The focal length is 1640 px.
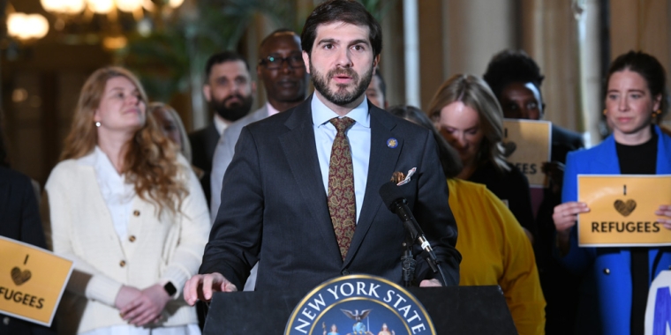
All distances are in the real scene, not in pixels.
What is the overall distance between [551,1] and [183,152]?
787 centimetres

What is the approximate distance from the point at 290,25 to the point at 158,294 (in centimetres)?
1258

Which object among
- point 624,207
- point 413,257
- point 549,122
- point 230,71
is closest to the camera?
point 413,257

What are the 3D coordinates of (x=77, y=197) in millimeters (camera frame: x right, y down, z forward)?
(-1337, 158, 8483)

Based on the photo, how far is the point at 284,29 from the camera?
9.97 metres

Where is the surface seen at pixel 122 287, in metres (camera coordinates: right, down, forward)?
(-1.06, 0.60, 8.17)

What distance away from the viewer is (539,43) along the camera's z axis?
17352mm

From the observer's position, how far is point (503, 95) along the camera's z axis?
10766 mm

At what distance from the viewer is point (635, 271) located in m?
7.85

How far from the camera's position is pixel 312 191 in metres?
5.15

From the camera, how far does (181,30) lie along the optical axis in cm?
3511

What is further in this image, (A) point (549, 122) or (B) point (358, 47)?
(A) point (549, 122)

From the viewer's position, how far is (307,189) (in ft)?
16.9

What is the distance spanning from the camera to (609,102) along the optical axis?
8146 millimetres

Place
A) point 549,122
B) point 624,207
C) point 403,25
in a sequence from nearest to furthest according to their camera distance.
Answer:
point 624,207
point 549,122
point 403,25

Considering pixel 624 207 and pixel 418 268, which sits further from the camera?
pixel 624 207

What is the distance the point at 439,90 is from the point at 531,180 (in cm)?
118

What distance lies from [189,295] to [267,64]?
4925mm

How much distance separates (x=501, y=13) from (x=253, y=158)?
11104 mm

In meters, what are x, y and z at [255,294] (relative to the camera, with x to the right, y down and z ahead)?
(-0.21, 0.33, 4.21)

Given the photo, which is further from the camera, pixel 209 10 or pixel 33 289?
pixel 209 10

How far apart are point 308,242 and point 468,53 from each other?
10.8m

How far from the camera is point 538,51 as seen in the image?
689 inches
